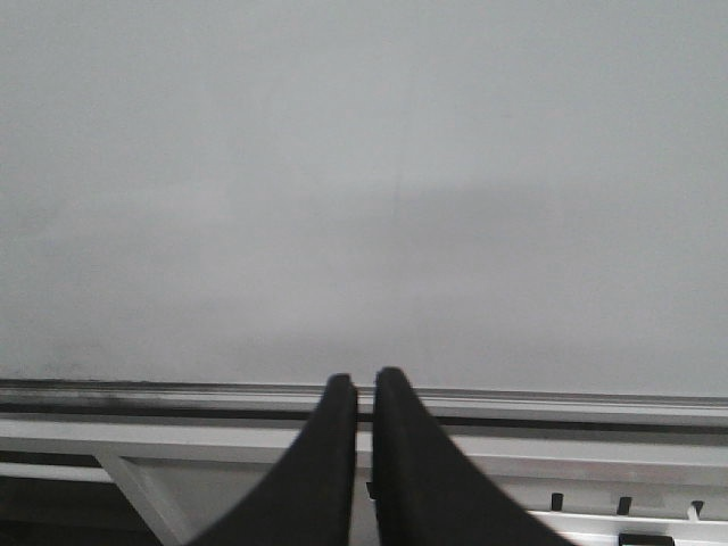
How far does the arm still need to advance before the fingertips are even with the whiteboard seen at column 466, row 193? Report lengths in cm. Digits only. 11.6
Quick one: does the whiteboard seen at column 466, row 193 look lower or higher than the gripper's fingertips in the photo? higher
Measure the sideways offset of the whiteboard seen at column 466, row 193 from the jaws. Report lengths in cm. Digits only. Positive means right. +4.0
